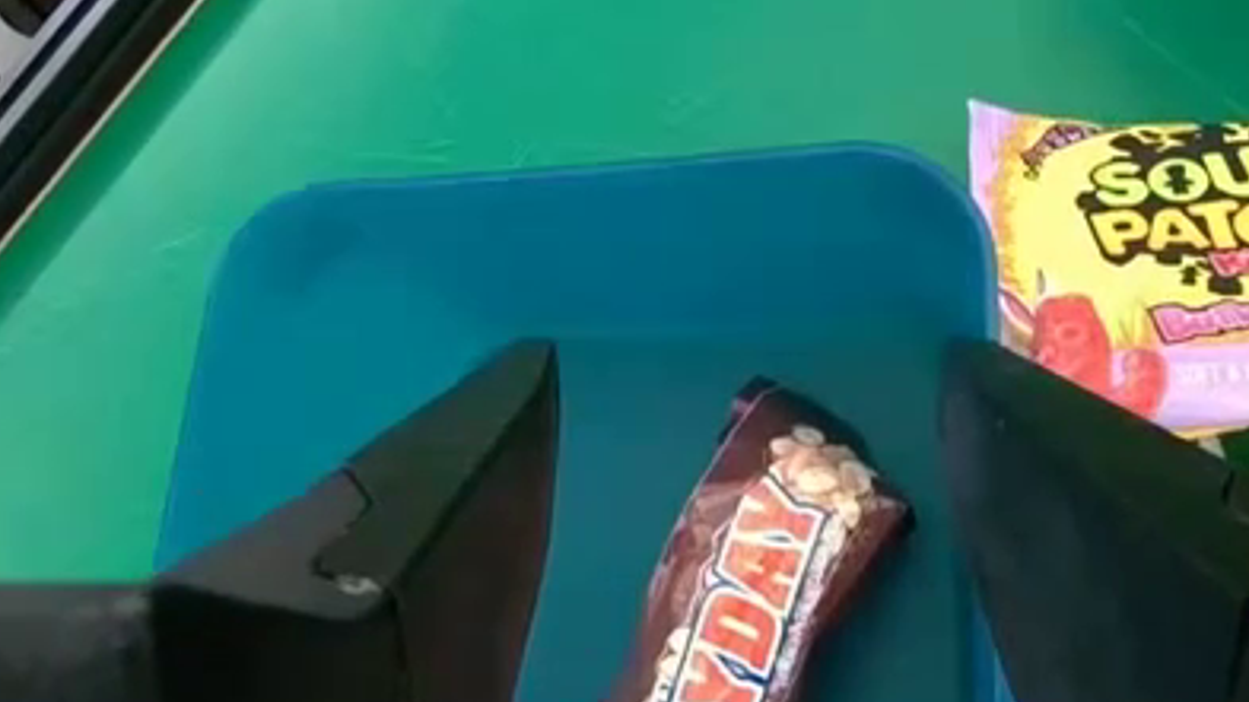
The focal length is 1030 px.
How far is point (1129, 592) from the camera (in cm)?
7.0
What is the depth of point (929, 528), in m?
0.18
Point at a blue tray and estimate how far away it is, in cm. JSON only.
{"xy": [789, 265], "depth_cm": 18.3}
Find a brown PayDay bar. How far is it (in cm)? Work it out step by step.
Location: (789, 522)
Edges: (655, 574), (807, 652)
Apparent size = sqrt((807 - 655)^2 + (652 - 574)^2) = 171 px
True size ≈ 2.8 cm
Distance from the camera = focal length * true size / apparent size = 1030 * 2.8 / 171 = 16.9 cm
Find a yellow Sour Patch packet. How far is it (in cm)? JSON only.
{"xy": [1199, 239], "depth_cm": 15.9}
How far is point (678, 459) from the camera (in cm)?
20.4
